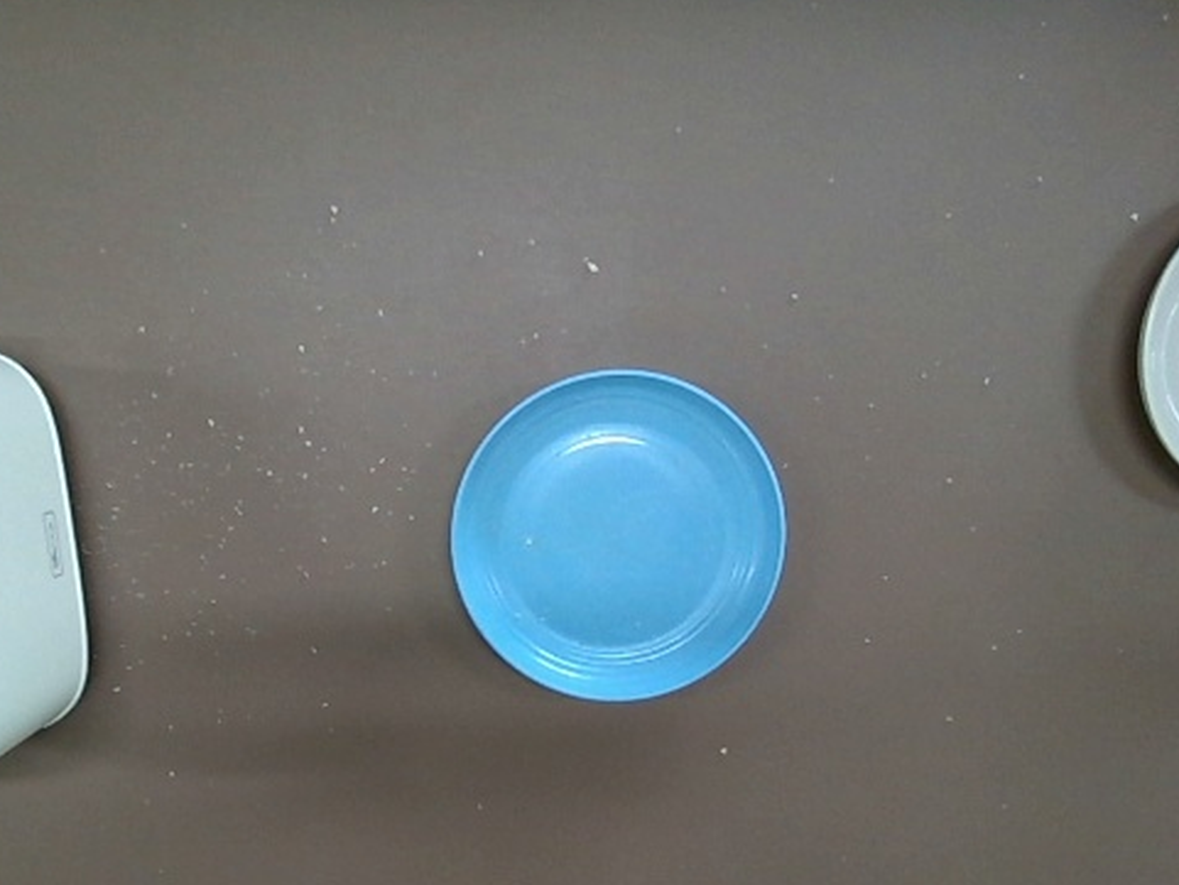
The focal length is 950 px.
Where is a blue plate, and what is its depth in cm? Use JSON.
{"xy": [616, 516], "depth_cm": 57.6}
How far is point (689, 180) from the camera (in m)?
0.56
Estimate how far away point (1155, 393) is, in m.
0.56
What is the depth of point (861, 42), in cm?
54.3
